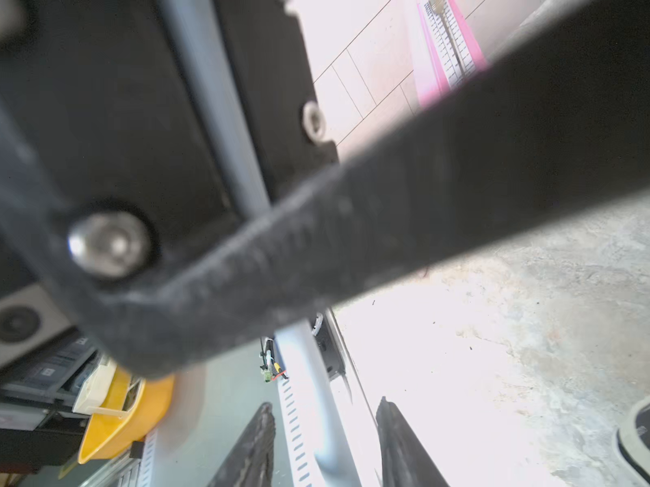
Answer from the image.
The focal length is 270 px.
Quick one: depth of the spot at (464,300)? Answer in a sentence.
Answer: In this image, the depth of the spot at (464,300) is roughly 33 cm.
Quick one: depth of the spot at (490,347)? Answer in a sentence.
Answer: In this image, the depth of the spot at (490,347) is roughly 29 cm.
Quick one: depth of the spot at (604,316)? Answer in a sentence.
Answer: In this image, the depth of the spot at (604,316) is roughly 24 cm.
Quick one: depth of the spot at (607,228)? Answer in a sentence.
Answer: In this image, the depth of the spot at (607,228) is roughly 28 cm.
